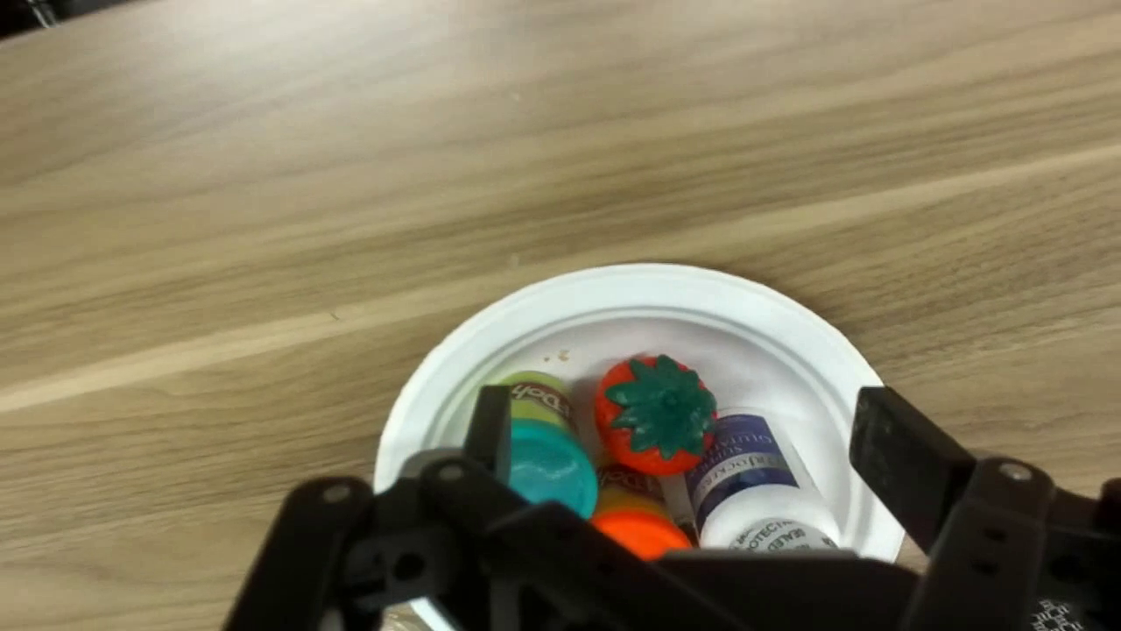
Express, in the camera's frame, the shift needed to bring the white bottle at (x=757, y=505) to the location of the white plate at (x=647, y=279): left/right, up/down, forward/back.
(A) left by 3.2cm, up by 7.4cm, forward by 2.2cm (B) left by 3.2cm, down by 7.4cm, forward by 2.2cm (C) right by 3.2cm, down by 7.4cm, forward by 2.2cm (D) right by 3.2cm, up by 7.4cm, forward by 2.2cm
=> A
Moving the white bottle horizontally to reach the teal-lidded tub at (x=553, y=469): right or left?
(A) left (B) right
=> A
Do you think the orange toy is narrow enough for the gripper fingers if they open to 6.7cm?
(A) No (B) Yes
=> B
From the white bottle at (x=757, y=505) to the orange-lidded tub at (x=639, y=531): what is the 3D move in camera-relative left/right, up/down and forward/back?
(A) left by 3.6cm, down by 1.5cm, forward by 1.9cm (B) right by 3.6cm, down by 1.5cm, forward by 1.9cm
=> A
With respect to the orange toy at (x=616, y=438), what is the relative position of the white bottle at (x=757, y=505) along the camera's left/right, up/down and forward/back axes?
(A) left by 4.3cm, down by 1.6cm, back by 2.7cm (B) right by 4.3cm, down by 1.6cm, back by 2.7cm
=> B
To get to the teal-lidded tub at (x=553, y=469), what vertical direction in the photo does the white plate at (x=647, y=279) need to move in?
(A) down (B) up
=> A
